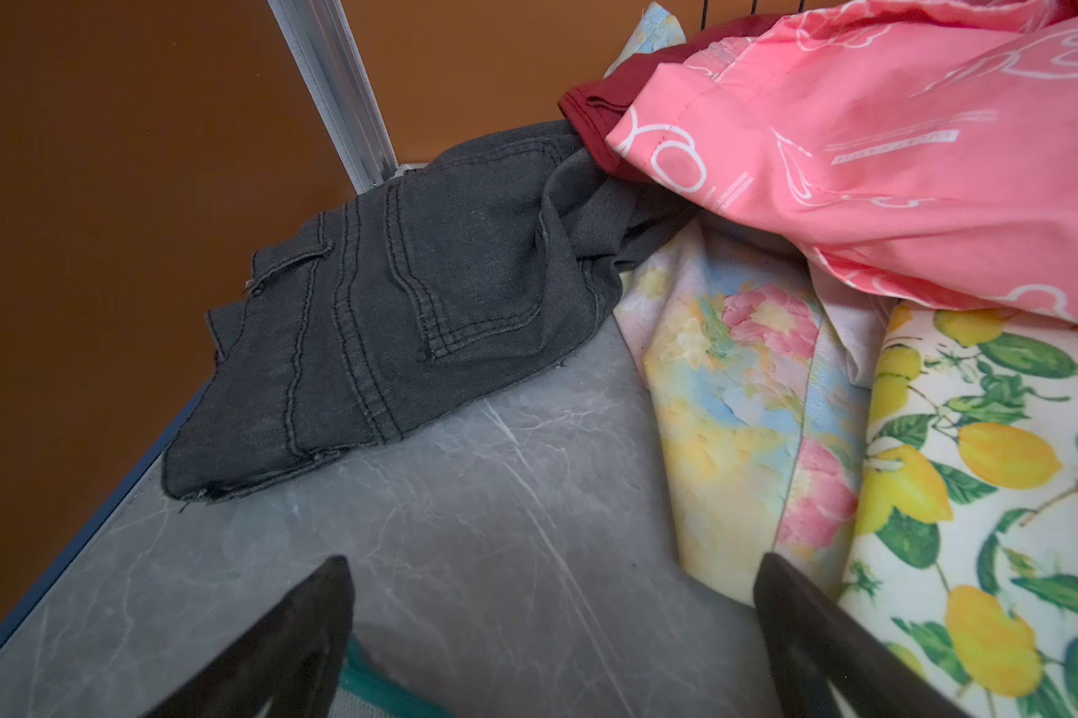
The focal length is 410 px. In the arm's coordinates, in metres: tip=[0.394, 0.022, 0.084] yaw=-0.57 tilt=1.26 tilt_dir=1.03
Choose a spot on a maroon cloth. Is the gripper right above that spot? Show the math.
Maroon cloth: pixel (596, 102)
Going straight down, the gripper lands at: (574, 652)
Offset right in the image ≈ 0.030 m
Offset up in the image ≈ 0.239 m
Image right, in the arm's axes = (cos(yaw), sin(yaw)) = (cos(-0.57), sin(-0.57)) = (0.842, -0.540)
Image up, in the arm's axes = (-sin(yaw), cos(yaw)) = (0.540, 0.842)
Move = offset right * image right + offset up * image up = 0.030 * (0.842, -0.540) + 0.239 * (0.540, 0.842) = (0.154, 0.185) m
New position = tip + move = (0.394, 0.022) + (0.154, 0.185) = (0.548, 0.207) m
Length of the move = sqrt(0.154^2 + 0.185^2) = 0.241 m
Lined up (within 0.02 m)? 0.241 >= 0.02, so no
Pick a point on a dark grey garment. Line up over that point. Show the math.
Dark grey garment: pixel (440, 286)
Going straight down, the gripper lands at: (574, 652)
Offset right in the image ≈ -0.061 m
Offset up in the image ≈ 0.144 m
Image right, in the arm's axes = (cos(yaw), sin(yaw)) = (cos(-0.57), sin(-0.57)) = (0.842, -0.540)
Image up, in the arm's axes = (-sin(yaw), cos(yaw)) = (0.540, 0.842)
Move = offset right * image right + offset up * image up = -0.061 * (0.842, -0.540) + 0.144 * (0.540, 0.842) = (0.026, 0.154) m
New position = tip + move = (0.394, 0.022) + (0.026, 0.154) = (0.420, 0.176) m
Length of the move = sqrt(0.026^2 + 0.154^2) = 0.156 m
Lined up to begin with (within 0.02 m)? 0.156 >= 0.02, so no
